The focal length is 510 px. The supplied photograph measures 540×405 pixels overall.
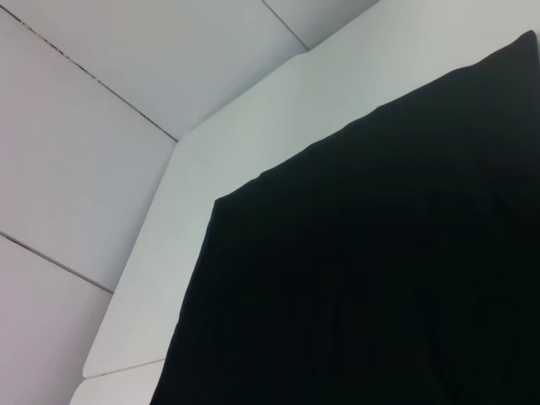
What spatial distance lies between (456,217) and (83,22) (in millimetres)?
909

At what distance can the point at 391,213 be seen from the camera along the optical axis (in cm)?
53.9

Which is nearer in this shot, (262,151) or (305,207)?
(305,207)

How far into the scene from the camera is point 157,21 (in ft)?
3.40

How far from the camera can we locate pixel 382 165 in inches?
23.54

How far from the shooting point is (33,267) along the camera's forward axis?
0.99 m

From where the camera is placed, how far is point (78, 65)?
1.17 meters

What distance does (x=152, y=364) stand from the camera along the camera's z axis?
75.4cm

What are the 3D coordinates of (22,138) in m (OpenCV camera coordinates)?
(-0.513, -0.132, 1.044)

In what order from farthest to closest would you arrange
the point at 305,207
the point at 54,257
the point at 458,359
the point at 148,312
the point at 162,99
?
the point at 162,99 > the point at 54,257 > the point at 148,312 > the point at 305,207 > the point at 458,359

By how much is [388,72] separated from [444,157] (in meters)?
0.23

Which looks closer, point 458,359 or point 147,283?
point 458,359

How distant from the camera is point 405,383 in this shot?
0.42m

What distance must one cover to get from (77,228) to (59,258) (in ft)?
0.25

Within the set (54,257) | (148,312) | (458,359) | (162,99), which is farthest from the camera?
(162,99)

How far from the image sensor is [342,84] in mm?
794

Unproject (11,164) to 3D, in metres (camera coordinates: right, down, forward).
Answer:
(-0.520, -0.078, 1.015)

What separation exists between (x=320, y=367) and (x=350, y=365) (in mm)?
38

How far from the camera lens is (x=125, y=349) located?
0.85 m

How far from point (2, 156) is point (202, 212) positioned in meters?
0.42

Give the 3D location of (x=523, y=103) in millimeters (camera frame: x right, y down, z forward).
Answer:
(236, -96, 492)

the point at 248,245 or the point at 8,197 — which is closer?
the point at 248,245

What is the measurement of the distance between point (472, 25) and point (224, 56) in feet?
1.89
